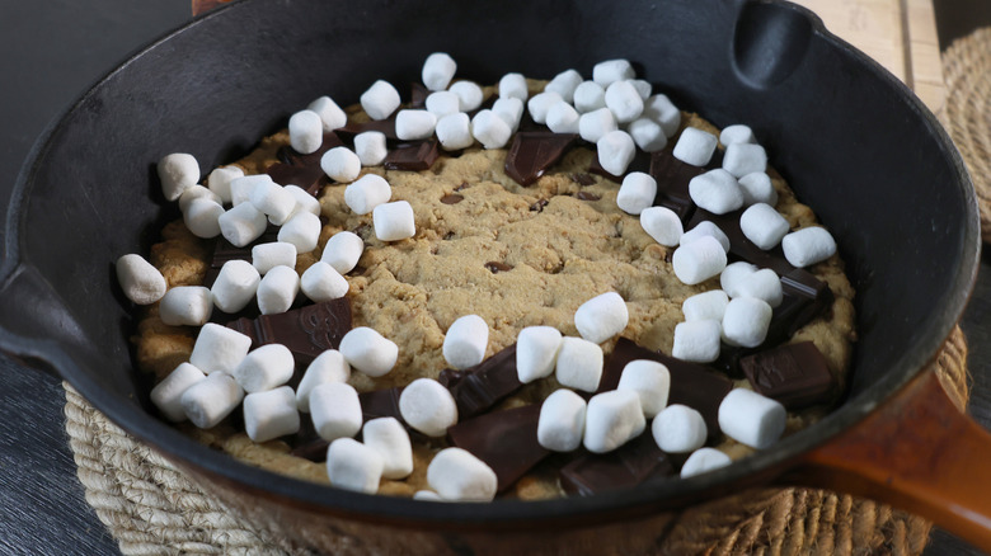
what depth is the chocolate bar piece located at 300,329 at
Roughly is fine. Reply in plain English. The chocolate bar piece located at 300,329 is at a depth of 28 cm.
If I'm looking through this camera, how far away is the chocolate chunk located at 682,381? Roughly is fine. Reply in plain English. The distance between the lens and the chocolate chunk located at 682,381 is 27 cm.
Looking at this photo, would you say pixel 407,1 is nearer to the camera than the mini marshmallow located at 751,418? nope
what is distance of pixel 950,476 to the camera
Roughly is fine. Reply in plain English. Pixel 950,476 appears at a camera distance of 22 cm.
